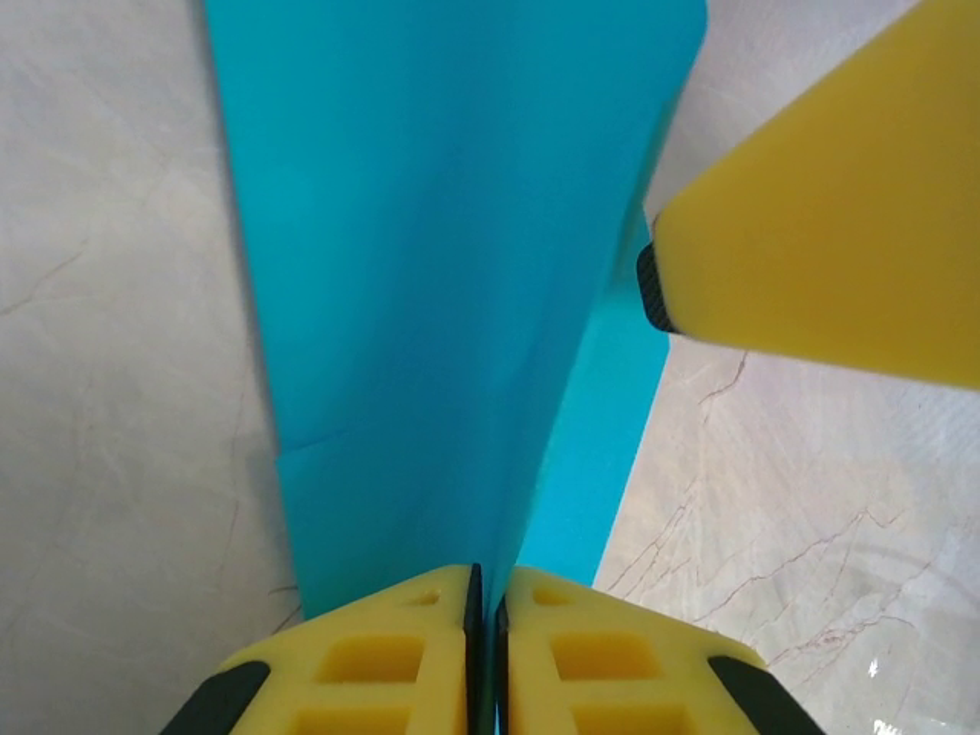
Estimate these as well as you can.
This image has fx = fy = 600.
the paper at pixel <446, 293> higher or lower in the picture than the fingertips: higher
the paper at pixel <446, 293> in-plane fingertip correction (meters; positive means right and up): (-0.007, 0.038)
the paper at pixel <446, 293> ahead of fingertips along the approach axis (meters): 0.033
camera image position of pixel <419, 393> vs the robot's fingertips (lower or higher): higher
